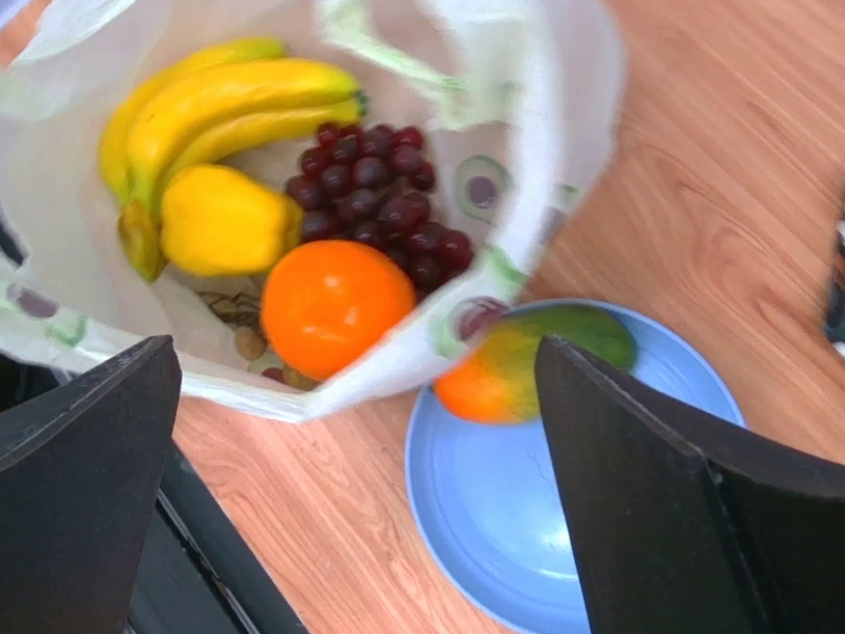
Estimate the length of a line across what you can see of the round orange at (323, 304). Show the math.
Actual span ≈ 7.9 cm
Edge pixels: (273, 349), (382, 253)
Span in pixels = √((382 - 273)² + (349 - 253)²) = 145 px
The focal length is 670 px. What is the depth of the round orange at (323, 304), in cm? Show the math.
Distance = focal length × actual span / span in pixels = 670 × 7.9 / 145 = 36.5 cm
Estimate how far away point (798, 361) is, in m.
0.400
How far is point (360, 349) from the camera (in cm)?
34.6
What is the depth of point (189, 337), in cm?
44.0
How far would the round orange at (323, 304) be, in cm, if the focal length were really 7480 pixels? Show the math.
Distance = focal length × actual span / span in pixels = 7480 × 7.9 / 145 = 407.5 cm
